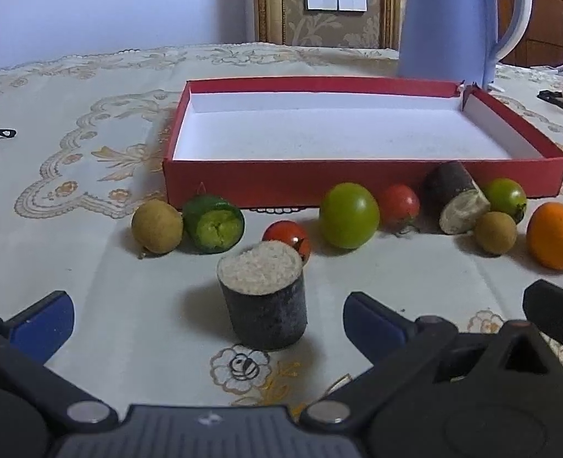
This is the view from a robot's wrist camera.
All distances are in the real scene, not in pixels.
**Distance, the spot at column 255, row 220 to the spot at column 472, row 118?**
approx. 304 millimetres

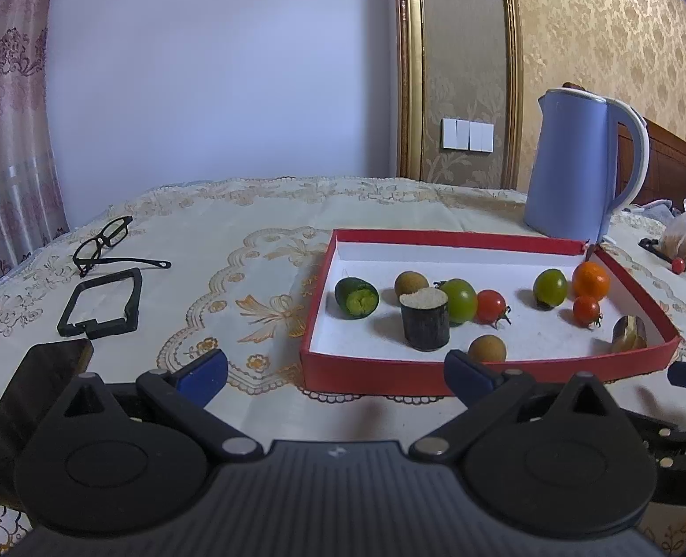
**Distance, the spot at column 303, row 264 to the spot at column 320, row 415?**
approx. 190 millimetres

